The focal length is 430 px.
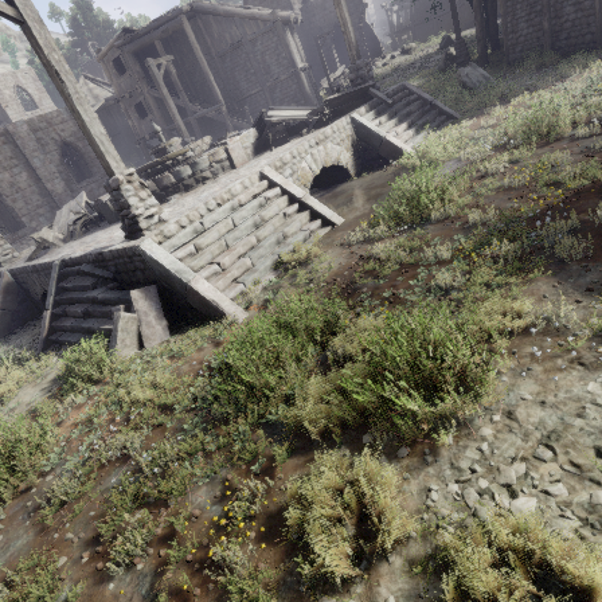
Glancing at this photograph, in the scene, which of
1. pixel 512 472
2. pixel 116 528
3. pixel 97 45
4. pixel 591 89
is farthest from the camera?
pixel 97 45

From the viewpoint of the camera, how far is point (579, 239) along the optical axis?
5.42m

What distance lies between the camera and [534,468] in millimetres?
3058

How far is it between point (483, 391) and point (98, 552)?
12.5 feet

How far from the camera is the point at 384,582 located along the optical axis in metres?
2.74

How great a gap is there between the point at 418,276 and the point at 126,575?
196 inches

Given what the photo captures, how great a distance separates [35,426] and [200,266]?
12.6 ft

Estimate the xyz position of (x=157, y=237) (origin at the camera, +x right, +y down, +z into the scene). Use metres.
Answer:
(-2.72, -1.19, 8.26)

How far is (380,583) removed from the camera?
108 inches

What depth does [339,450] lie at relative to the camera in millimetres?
3884

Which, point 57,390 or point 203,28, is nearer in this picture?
point 57,390

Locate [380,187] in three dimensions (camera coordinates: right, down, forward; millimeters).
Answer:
(2044, -2863, 11223)

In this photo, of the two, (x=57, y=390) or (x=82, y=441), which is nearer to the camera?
(x=82, y=441)

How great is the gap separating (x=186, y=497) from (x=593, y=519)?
3.38 meters

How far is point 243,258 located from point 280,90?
2562cm

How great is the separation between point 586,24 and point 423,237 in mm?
14813

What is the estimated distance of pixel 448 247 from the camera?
259 inches

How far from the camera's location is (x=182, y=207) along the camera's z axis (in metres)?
10.6

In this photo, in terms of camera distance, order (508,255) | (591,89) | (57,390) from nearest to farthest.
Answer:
(508,255)
(57,390)
(591,89)

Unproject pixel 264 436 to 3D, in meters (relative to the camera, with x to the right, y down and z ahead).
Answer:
(-0.38, 1.39, 4.32)

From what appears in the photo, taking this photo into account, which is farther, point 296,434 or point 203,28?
point 203,28

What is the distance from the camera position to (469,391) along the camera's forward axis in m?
3.95

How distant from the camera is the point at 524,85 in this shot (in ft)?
50.5
